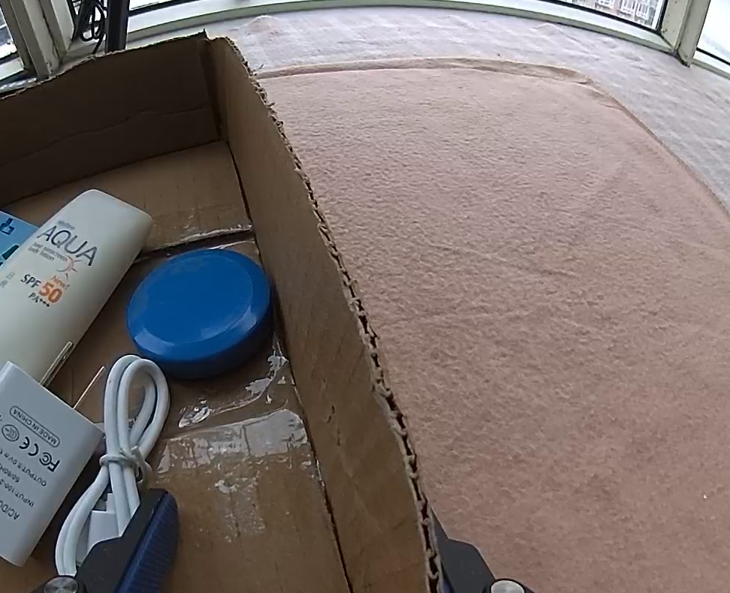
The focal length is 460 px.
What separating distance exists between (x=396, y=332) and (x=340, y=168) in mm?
99

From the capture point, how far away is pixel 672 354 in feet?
0.552

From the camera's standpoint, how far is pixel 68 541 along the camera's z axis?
0.087 m

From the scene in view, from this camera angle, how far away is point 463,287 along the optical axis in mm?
177

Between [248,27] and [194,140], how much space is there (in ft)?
0.787

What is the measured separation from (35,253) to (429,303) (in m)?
0.143

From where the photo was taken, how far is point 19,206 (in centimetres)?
19.5

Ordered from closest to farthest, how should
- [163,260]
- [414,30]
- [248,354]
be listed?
[248,354] < [163,260] < [414,30]

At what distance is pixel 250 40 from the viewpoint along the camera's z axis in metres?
0.358

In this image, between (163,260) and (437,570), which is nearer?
(437,570)

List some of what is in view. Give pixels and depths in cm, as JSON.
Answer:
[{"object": "cardboard box", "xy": [360, 385], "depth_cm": 8.6}, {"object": "sunscreen tube", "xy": [34, 317], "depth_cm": 12.0}]

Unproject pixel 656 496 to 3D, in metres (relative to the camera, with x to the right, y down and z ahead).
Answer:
(0.106, 0.062, 0.129)

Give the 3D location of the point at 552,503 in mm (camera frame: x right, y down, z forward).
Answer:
(61, 60, 126)

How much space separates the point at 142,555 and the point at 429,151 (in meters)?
0.223

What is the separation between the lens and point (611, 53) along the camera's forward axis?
461mm

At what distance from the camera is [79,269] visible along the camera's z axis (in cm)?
13.5

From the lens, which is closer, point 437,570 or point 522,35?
point 437,570

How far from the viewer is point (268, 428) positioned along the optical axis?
12.8 centimetres
